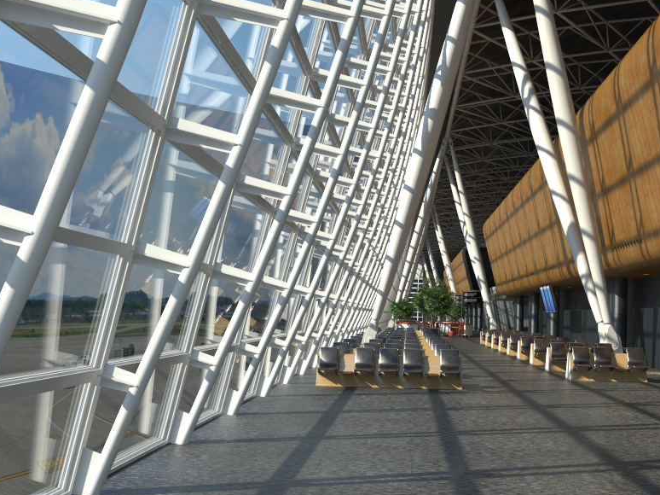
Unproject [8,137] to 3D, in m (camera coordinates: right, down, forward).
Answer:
(-1.89, -0.64, 4.45)

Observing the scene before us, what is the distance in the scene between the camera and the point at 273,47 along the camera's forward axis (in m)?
6.54

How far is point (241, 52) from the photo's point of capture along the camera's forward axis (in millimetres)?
8527

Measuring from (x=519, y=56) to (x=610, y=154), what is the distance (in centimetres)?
775

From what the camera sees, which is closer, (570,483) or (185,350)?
(570,483)

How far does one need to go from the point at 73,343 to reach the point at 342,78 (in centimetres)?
724

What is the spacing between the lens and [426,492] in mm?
6805

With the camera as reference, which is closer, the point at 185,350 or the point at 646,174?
the point at 185,350

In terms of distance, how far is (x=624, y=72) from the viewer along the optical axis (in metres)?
18.9

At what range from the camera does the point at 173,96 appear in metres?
6.64

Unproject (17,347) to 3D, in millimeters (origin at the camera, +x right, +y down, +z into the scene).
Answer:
(-2154, 688, 5099)

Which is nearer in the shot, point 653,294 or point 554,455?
point 554,455

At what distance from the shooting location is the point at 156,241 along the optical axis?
729cm

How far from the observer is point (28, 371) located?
5.33 metres

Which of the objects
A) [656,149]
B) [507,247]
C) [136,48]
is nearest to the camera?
[136,48]

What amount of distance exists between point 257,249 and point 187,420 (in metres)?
3.45

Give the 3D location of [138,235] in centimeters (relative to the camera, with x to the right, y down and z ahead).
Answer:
(-168, -10, 659)

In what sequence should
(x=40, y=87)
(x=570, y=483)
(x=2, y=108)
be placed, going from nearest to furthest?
(x=2, y=108), (x=40, y=87), (x=570, y=483)

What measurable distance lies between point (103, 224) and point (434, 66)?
3474cm

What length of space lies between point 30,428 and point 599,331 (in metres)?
22.1

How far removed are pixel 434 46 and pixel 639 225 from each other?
18456mm

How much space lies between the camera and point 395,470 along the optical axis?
7719mm

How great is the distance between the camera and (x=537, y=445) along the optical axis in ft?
30.8
